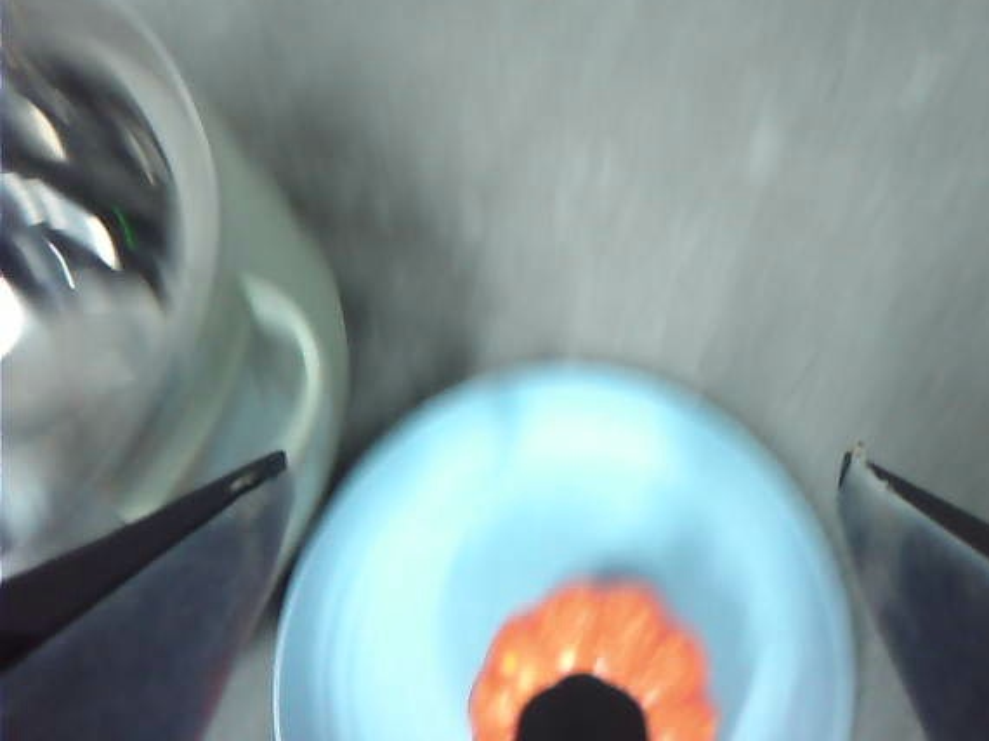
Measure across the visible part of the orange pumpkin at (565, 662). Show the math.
True span ≈ 6.8 cm
Edge pixels: (486, 662), (705, 662)
Apparent span = 705 - 486 = 219 px
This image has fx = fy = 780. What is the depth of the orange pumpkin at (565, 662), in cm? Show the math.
Distance = focal length × true span / apparent span = 780 × 6.8 / 219 = 24.2 cm
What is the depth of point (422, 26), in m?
0.439
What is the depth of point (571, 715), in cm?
23.2
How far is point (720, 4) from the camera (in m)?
0.430
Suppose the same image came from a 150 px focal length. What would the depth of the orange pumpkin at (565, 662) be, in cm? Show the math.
Distance = focal length × true span / apparent span = 150 × 6.8 / 219 = 4.7 cm
